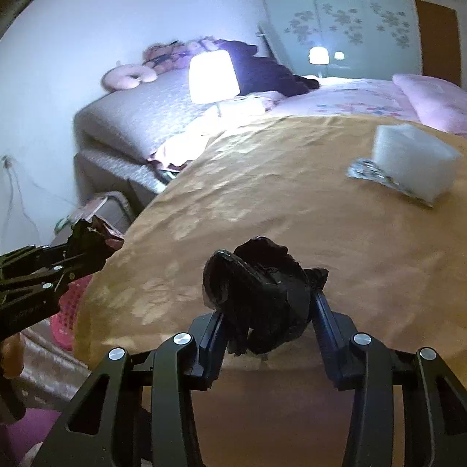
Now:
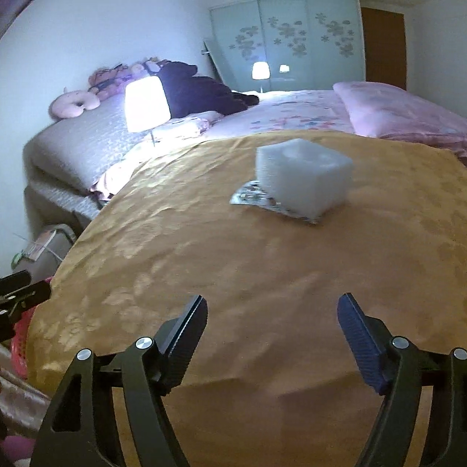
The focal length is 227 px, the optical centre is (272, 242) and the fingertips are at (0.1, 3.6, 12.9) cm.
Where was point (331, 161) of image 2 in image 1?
[444, 150]
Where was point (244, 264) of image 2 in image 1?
[373, 237]
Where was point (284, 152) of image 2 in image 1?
[404, 134]
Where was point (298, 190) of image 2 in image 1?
[420, 172]
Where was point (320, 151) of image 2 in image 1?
[430, 139]
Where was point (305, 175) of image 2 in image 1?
[428, 159]
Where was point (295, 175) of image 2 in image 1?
[419, 157]
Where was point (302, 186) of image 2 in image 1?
[425, 169]
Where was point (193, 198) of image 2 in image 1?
[297, 167]
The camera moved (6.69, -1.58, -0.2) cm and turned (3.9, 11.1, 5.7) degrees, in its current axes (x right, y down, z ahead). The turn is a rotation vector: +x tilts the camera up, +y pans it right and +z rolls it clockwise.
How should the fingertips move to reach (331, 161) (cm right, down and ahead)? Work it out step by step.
Same point in image 1: (444, 150)
Lens distortion: too large to triangulate
Estimated depth ≈ 18.6 cm
Right of the camera ≈ 5.1 cm
Down from the camera ≈ -7.1 cm
From the fingertips = (right, down, depth) - fingertips = (5.1, -7.1, 18.6) - (0.1, 3.6, 12.9) = (5.0, -10.7, 5.7) cm
Between the fingers? no
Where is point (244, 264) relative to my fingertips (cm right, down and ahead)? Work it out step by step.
Same point in image 1: (373, 237)
Lens distortion: too large to triangulate
Estimated depth ≈ 17.5 cm
Right of the camera = (x - centre x) · depth / focal length = (244 - 272) · 17.5 / 227 = -2.2 cm
Down from the camera = (y - centre y) · depth / focal length = (264 - 242) · 17.5 / 227 = 1.7 cm
From the fingertips = (right, down, depth) - fingertips = (-2.2, 1.7, 17.5) - (0.1, 3.6, 12.9) = (-2.3, -1.9, 4.6) cm
Between the fingers? no
